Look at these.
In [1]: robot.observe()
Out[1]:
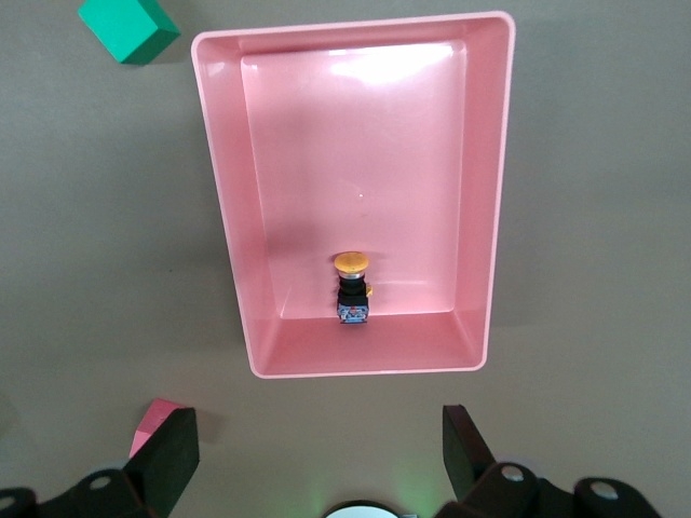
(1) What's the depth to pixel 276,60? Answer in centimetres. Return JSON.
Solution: {"result_cm": 40.6}
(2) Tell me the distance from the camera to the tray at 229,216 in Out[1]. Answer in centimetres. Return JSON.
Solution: {"result_cm": 38.4}
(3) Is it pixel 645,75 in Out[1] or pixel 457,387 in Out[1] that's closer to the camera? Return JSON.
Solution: {"result": "pixel 645,75 in Out[1]"}
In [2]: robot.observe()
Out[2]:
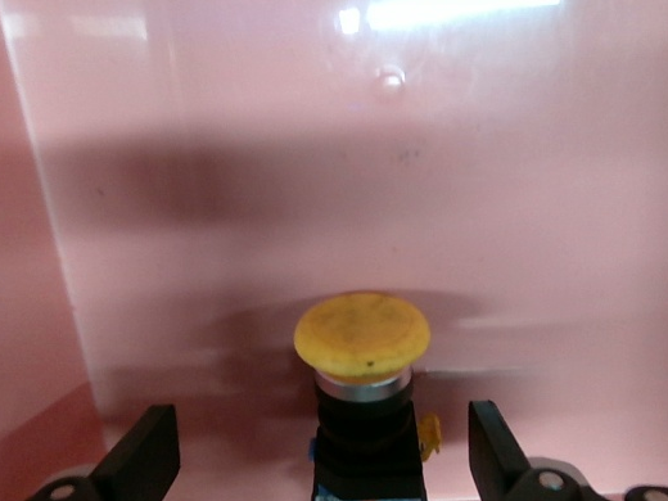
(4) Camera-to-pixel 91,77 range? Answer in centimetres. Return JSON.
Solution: {"result_cm": 15.2}
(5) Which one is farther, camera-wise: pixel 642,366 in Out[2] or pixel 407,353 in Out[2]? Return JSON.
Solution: {"result": "pixel 642,366 in Out[2]"}
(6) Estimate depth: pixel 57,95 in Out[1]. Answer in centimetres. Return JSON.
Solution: {"result_cm": 42.1}
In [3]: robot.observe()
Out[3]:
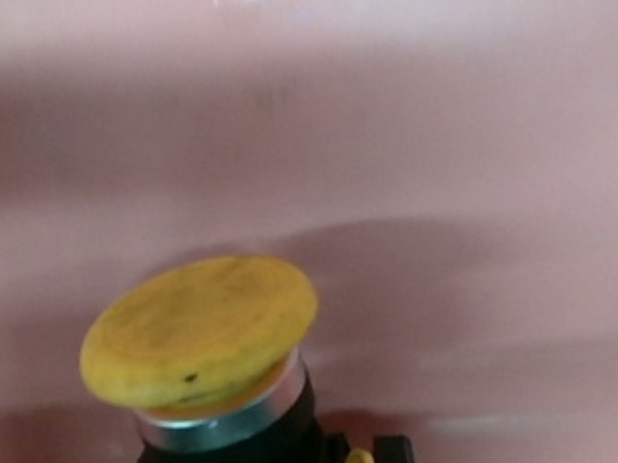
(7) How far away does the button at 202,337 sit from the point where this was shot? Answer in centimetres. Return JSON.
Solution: {"result_cm": 12.9}
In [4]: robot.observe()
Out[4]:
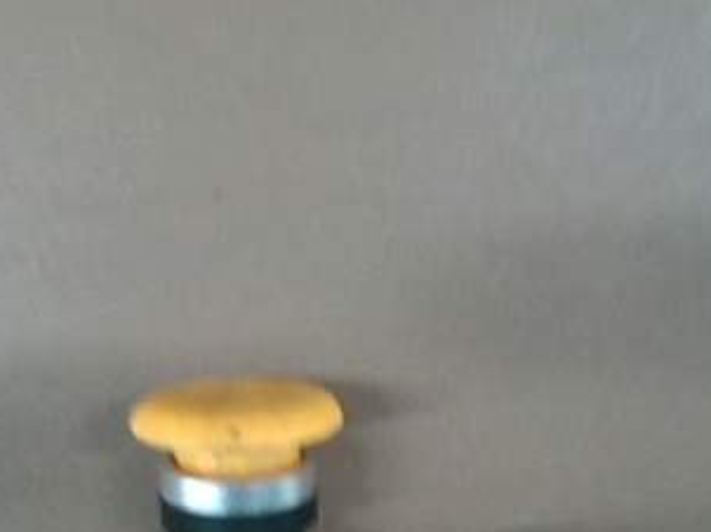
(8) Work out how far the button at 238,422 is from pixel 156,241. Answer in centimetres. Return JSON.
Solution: {"result_cm": 4.7}
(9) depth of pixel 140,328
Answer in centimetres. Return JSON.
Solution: {"result_cm": 18.4}
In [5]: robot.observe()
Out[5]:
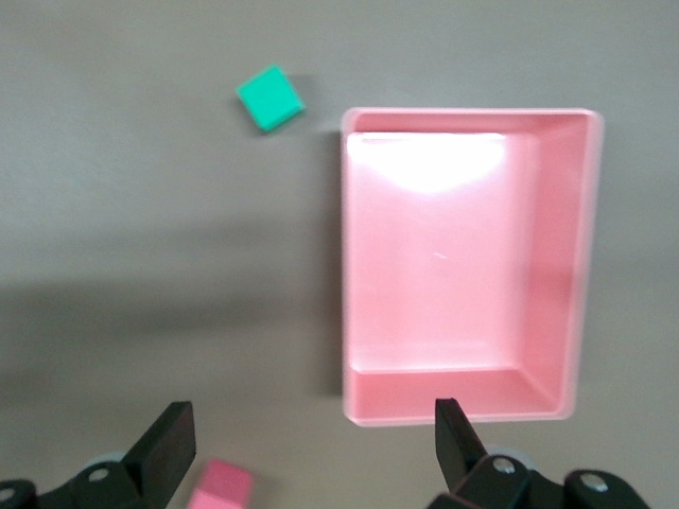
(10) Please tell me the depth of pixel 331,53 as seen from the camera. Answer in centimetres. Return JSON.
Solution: {"result_cm": 45.8}
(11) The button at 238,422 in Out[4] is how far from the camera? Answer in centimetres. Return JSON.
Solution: {"result_cm": 15.5}
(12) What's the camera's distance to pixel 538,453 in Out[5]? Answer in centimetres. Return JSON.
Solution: {"result_cm": 56.7}
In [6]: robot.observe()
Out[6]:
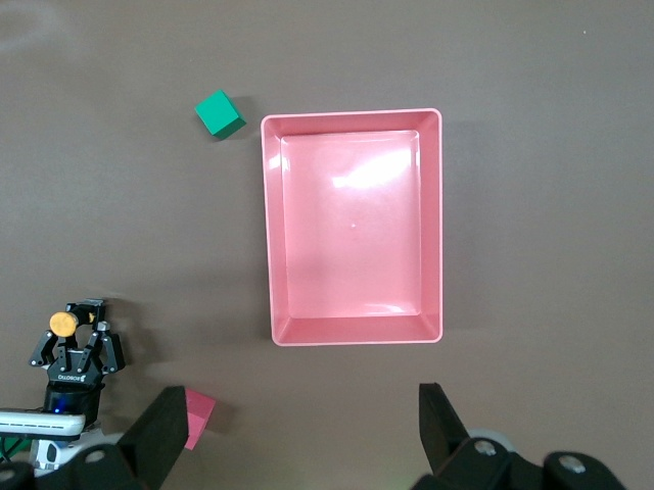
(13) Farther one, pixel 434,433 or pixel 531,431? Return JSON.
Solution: {"result": "pixel 531,431"}
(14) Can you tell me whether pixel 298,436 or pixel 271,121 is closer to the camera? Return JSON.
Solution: {"result": "pixel 271,121"}
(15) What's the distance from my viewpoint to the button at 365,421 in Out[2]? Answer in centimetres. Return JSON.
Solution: {"result_cm": 14.6}
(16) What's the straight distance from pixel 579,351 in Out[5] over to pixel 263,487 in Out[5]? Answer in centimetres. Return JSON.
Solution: {"result_cm": 46.4}
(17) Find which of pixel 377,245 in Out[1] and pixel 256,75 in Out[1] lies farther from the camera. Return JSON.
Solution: {"result": "pixel 377,245 in Out[1]"}
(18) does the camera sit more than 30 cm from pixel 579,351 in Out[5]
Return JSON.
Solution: {"result": true}
